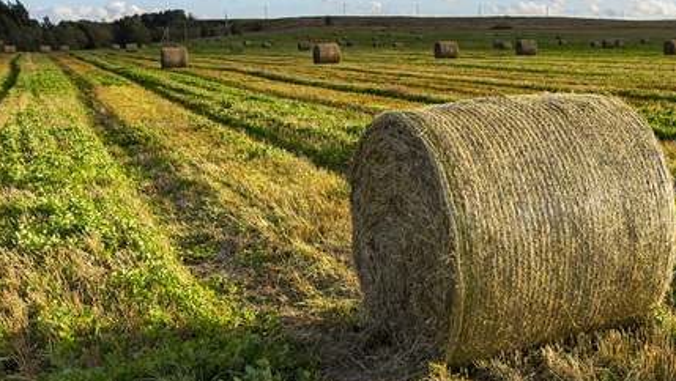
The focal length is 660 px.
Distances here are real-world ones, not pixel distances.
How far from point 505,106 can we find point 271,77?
30766 mm

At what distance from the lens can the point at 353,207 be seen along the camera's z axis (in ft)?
21.7

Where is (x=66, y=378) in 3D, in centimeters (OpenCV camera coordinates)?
(-195, 137, 490)

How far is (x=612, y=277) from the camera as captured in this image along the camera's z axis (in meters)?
5.19

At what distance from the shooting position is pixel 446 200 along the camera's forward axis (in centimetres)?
486

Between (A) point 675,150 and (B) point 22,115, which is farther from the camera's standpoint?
(B) point 22,115

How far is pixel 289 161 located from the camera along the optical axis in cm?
1283

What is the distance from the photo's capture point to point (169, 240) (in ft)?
28.4

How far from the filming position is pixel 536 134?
5317 mm

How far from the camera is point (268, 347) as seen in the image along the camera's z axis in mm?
5578

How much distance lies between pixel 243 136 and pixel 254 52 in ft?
196

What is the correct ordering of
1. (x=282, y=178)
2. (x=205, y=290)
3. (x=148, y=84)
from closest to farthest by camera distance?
1. (x=205, y=290)
2. (x=282, y=178)
3. (x=148, y=84)

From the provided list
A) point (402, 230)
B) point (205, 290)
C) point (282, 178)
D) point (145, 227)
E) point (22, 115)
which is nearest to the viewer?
point (402, 230)

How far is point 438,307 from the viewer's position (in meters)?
5.16

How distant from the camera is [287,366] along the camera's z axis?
5285 millimetres

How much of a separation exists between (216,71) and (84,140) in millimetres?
26957

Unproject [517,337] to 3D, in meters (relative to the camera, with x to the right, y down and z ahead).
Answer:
(1.44, 1.18, 5.16)

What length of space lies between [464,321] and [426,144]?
4.63 ft

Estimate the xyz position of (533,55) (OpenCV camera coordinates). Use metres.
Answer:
(15.38, -10.58, 51.16)

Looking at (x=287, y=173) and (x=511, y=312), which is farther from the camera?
(x=287, y=173)

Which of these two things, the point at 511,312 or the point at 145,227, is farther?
the point at 145,227

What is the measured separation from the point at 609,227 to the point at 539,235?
64 centimetres

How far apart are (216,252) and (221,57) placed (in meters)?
58.0
